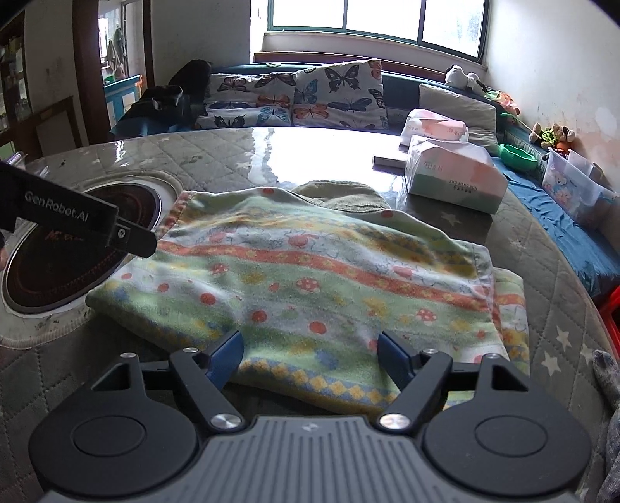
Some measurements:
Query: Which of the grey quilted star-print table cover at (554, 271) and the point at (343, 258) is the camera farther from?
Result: grey quilted star-print table cover at (554, 271)
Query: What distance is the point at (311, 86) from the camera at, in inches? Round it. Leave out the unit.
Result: 60
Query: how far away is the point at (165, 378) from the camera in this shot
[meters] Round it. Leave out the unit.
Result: 0.08
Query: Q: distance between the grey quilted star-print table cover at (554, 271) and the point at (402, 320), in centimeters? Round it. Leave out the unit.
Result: 23
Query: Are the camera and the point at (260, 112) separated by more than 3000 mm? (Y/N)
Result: N.
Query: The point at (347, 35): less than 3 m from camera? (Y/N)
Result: Y.
